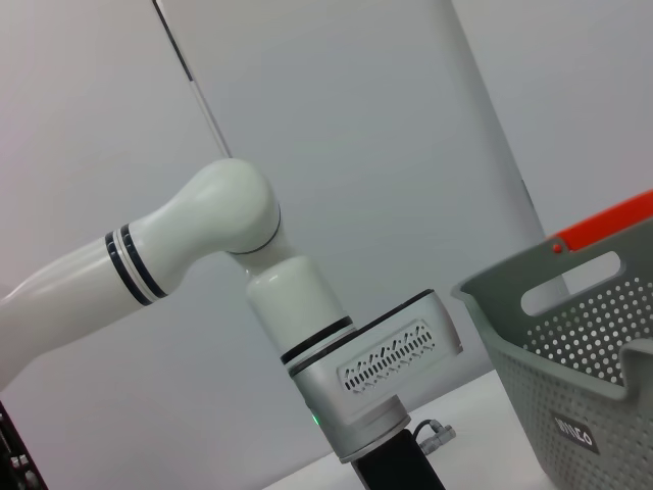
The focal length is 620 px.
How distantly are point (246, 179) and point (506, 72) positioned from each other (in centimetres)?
47.9

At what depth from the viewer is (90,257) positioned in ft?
1.528

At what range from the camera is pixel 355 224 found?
2.754ft

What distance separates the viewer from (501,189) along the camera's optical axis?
2.869 ft

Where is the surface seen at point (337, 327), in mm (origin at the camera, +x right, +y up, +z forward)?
(3, -62, 478)

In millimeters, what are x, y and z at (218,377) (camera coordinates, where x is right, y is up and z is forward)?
(-151, -172, 821)

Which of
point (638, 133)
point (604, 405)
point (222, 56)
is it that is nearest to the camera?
point (604, 405)

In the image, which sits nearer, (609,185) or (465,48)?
(609,185)

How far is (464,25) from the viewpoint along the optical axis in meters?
0.841

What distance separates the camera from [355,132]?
832 mm

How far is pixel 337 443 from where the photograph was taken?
0.470m

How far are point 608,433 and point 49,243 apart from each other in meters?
0.668

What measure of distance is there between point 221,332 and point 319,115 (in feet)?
1.034

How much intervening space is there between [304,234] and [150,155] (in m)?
0.221

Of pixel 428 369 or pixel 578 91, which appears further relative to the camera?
pixel 578 91

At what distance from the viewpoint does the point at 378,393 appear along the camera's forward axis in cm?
45.6

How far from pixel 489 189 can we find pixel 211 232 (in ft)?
1.698

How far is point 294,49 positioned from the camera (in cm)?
81.1

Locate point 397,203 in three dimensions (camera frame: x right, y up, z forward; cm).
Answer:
(8.9, 6.0, 84.8)

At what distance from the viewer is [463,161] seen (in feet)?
2.828

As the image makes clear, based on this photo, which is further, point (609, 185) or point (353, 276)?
point (353, 276)

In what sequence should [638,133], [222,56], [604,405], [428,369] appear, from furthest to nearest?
[222,56] > [638,133] > [428,369] > [604,405]

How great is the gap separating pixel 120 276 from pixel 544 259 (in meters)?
0.396
